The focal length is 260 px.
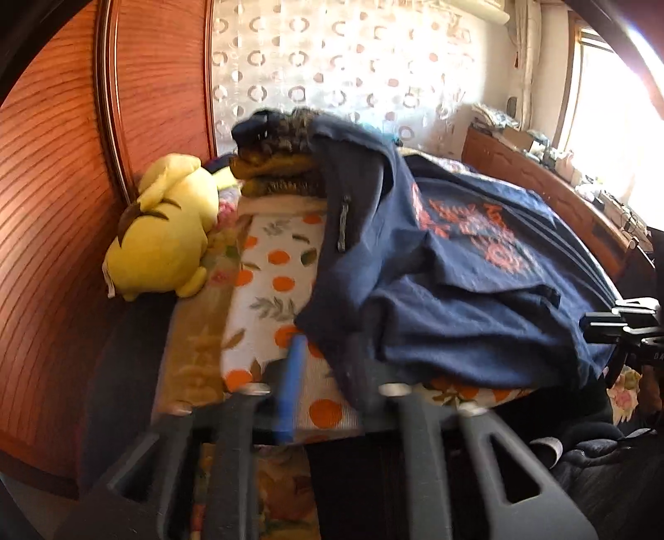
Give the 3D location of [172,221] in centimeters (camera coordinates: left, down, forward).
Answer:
(28.7, -11.0, 41.6)

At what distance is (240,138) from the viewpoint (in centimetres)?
23.9

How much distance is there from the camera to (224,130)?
66.97 inches

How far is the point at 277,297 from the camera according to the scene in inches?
7.80

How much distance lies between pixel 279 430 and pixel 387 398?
1.36 inches

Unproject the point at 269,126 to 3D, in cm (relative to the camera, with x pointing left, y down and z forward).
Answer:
(5.7, -16.0, 23.0)

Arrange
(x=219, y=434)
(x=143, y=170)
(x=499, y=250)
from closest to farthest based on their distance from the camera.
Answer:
1. (x=219, y=434)
2. (x=499, y=250)
3. (x=143, y=170)

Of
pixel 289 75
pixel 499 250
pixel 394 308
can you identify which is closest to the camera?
pixel 394 308

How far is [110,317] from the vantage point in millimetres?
421

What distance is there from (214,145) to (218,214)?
0.701 m

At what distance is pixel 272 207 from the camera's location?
279mm

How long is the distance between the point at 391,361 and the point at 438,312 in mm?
50

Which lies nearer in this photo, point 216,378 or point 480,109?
point 216,378

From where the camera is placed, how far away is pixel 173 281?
43.7 cm

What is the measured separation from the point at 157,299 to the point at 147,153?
0.431 metres

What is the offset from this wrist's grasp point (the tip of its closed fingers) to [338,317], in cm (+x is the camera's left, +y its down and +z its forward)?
(-1.0, -1.0, 3.6)

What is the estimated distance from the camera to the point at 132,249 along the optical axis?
366 mm

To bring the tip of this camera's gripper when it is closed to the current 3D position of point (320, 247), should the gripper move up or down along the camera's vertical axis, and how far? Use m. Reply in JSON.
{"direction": "up", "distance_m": 0.066}

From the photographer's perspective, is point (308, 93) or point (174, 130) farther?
point (308, 93)

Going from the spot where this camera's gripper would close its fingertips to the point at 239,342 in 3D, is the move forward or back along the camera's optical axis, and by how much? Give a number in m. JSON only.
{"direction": "forward", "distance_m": 0.036}

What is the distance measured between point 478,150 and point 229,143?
2.098m

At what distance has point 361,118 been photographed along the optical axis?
174.3cm

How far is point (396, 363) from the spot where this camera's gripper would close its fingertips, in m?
0.052

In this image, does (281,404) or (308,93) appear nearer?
(281,404)

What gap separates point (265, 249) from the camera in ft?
0.778

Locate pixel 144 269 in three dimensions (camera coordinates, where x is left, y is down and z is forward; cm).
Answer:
(33.1, -1.9, 38.8)

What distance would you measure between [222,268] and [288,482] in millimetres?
454
